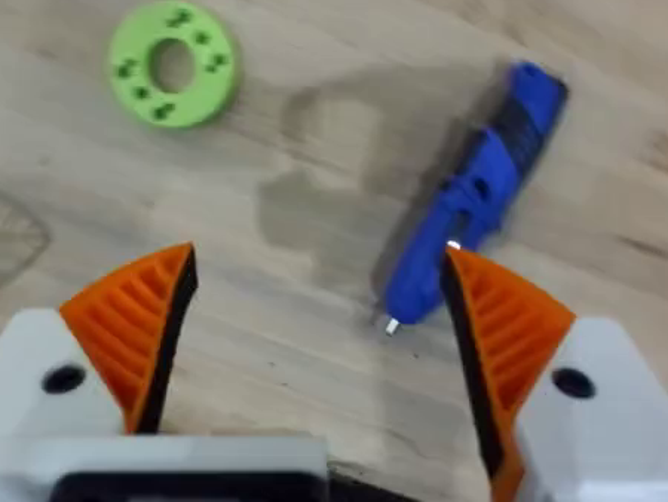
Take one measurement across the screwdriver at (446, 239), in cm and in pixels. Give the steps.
Physical size ≈ 22.6 cm
Opposite edges: (389, 331), (551, 75)
Size in pixels = √((551 - 389)² + (331 - 75)²) = 303 px
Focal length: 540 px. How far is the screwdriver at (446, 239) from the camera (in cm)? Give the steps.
Depth = focal length × physical size / size in pixels = 540 × 22.6 / 303 = 40.3 cm
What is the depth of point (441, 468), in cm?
48.0
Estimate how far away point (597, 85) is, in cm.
39.8
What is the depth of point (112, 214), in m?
0.428
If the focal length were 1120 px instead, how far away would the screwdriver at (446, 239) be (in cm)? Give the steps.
Depth = focal length × physical size / size in pixels = 1120 × 22.6 / 303 = 83.5 cm
